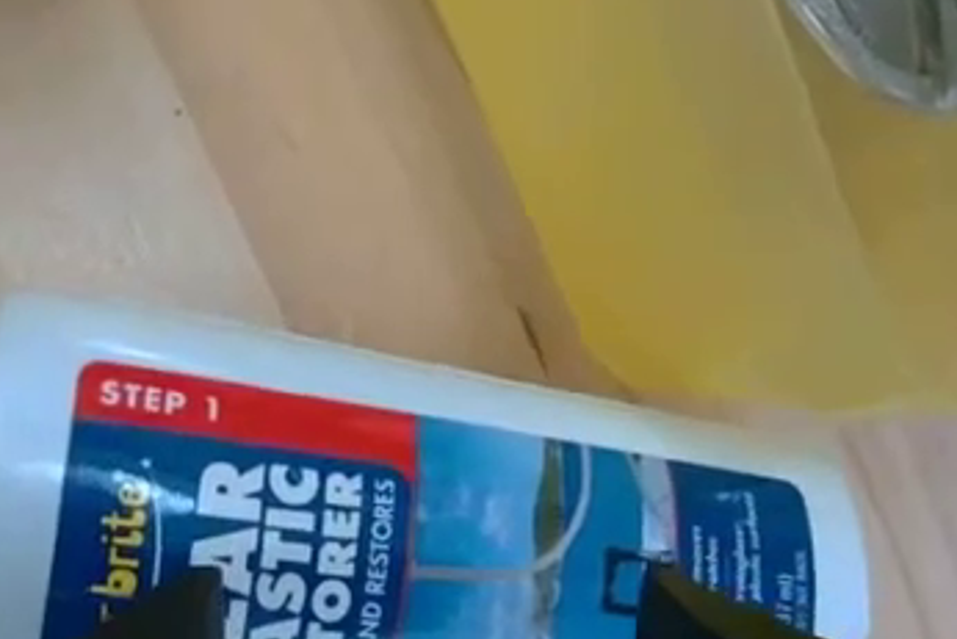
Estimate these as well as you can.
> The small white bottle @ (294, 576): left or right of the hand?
From what I can see, left.
